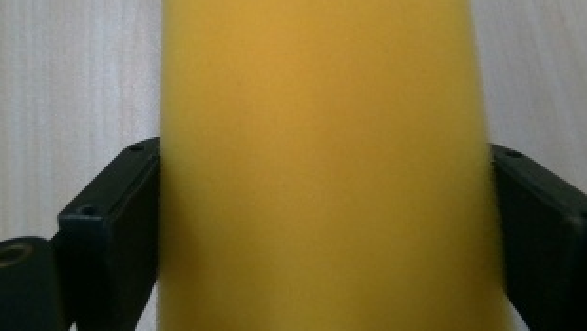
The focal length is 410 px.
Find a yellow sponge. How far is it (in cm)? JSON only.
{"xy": [331, 252], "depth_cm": 7.0}
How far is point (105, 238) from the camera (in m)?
0.057
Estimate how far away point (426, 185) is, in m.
0.072
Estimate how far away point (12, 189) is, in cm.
12.3
